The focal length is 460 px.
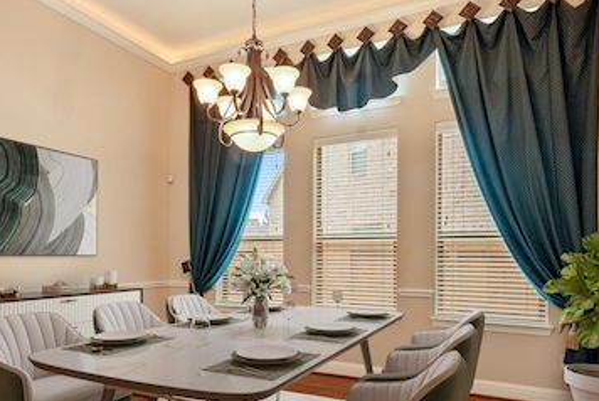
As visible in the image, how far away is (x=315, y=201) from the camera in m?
4.70

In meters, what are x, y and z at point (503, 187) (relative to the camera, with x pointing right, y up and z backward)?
(1.66, 0.08, -3.77)

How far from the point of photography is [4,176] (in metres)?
3.71

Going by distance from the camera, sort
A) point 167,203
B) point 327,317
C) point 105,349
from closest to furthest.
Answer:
point 105,349 → point 327,317 → point 167,203

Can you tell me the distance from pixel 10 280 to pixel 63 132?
4.71 ft

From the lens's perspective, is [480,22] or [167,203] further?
[167,203]

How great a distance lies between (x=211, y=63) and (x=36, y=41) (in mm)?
1829

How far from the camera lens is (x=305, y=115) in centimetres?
480

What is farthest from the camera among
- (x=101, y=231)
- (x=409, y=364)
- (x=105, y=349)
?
(x=101, y=231)

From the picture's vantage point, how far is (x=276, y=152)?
4.98 metres

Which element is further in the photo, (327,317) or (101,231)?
(101,231)

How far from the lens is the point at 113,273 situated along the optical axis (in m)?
4.32

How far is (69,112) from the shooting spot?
439 centimetres

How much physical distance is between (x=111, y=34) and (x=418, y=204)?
139 inches

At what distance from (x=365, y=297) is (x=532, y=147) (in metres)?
1.94

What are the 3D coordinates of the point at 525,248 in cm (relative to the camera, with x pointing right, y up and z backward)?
(181, -40, -365)

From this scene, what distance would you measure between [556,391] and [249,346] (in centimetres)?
285

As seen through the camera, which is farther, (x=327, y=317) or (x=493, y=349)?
(x=493, y=349)

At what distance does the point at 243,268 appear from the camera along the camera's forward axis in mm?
2572

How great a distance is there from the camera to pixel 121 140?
195 inches

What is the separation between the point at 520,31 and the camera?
390 cm

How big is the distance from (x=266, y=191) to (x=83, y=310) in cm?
218

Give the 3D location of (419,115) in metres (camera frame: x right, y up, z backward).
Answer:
(1.10, 0.76, -4.33)
